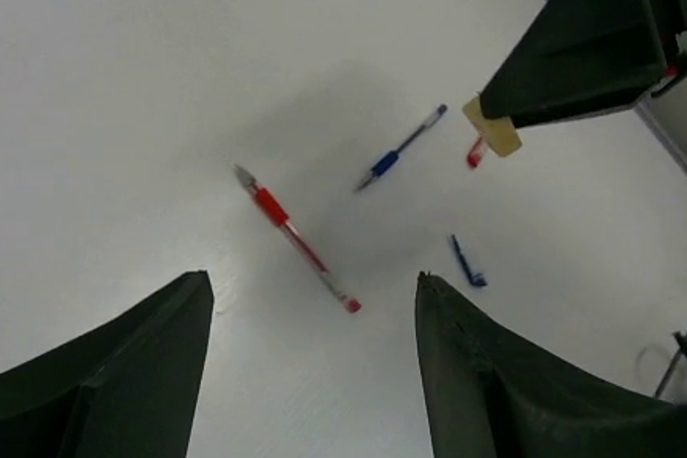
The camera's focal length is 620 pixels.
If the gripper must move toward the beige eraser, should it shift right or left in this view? Right
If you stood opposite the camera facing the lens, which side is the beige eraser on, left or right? Left
